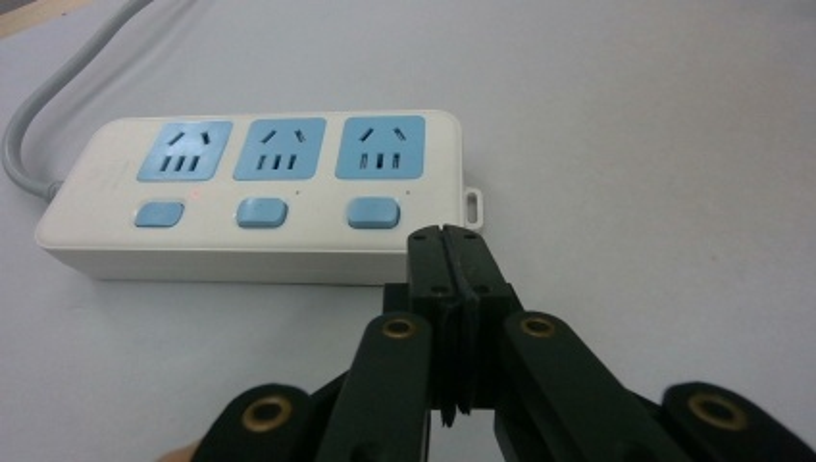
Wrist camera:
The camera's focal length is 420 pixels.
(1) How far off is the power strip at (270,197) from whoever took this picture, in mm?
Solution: The depth is 160 mm.
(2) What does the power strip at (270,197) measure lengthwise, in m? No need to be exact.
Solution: I'd guess 0.18 m.
